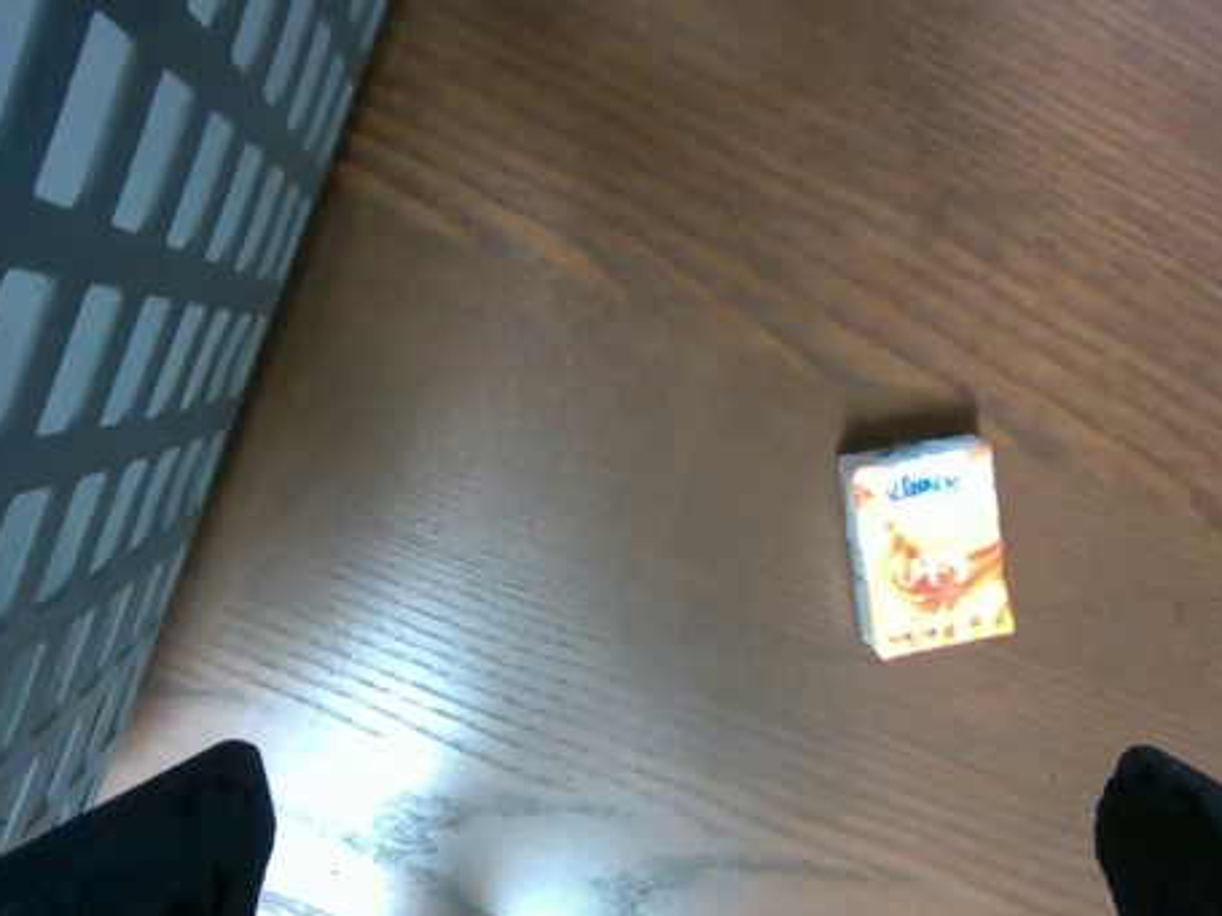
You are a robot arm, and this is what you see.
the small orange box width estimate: 5.5 centimeters
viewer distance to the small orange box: 31.2 centimeters
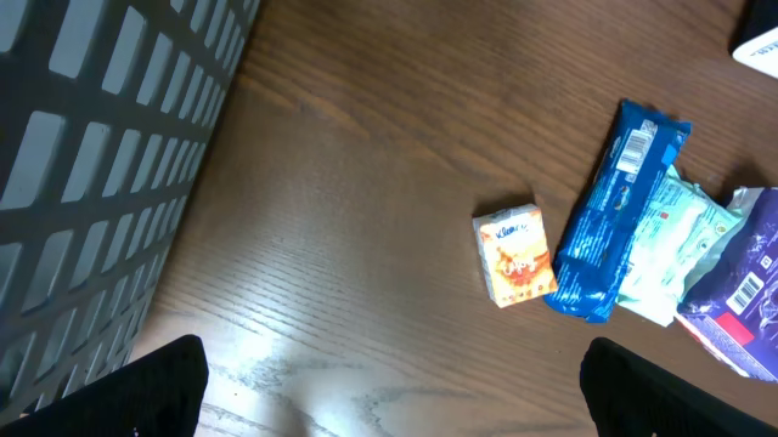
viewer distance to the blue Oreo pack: 31.7 centimeters
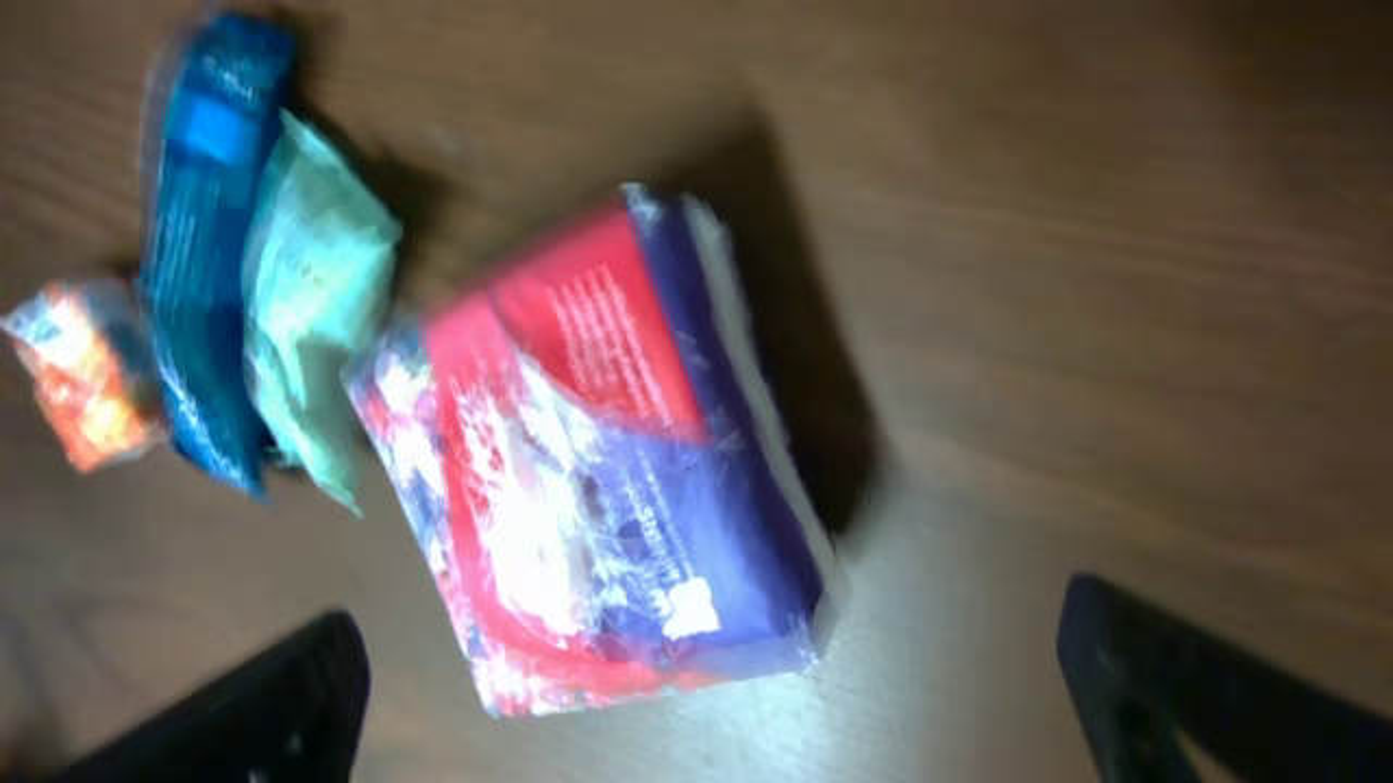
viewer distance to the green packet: 23.5 centimeters
